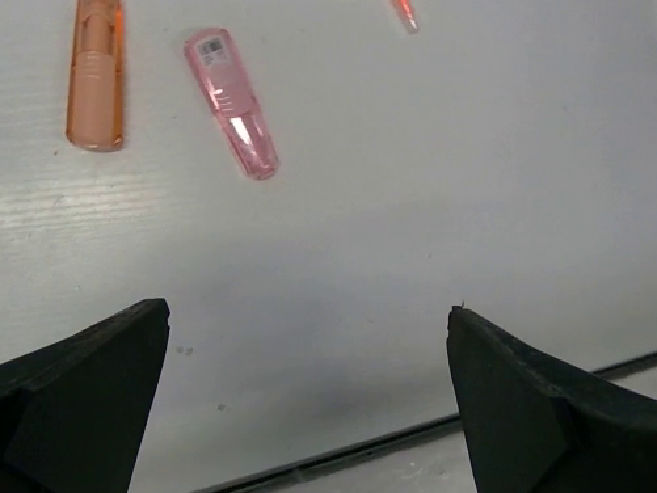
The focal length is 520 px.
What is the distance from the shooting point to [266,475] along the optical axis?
0.307 m

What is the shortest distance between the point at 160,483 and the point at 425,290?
197 mm

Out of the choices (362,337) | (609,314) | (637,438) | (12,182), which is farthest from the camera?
(609,314)

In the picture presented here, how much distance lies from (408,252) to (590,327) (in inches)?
6.37

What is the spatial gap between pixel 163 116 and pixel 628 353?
14.72 inches

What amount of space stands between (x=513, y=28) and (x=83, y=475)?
1.199ft

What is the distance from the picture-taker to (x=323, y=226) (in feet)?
1.033

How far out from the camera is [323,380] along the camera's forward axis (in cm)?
31.7

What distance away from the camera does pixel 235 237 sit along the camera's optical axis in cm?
29.8

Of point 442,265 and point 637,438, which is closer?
point 637,438

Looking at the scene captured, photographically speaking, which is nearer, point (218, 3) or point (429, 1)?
point (218, 3)

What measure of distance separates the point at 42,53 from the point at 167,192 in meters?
0.093

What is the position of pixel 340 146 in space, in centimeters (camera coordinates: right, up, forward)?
(0.7, 6.1, 31.7)

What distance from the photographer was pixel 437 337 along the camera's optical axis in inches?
13.42

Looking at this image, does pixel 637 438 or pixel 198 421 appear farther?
pixel 198 421

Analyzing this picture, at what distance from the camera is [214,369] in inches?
11.65

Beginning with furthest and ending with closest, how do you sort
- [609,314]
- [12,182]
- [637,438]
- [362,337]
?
[609,314]
[362,337]
[12,182]
[637,438]

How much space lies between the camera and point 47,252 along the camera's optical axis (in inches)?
10.53

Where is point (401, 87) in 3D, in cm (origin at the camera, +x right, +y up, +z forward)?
(4.7, 10.1, 32.9)

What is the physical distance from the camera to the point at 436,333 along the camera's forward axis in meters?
0.341

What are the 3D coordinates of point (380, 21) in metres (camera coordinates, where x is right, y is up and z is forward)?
(0.033, 0.140, 0.324)

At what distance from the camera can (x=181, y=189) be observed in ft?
0.946

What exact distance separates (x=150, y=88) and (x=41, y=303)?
12.9 centimetres
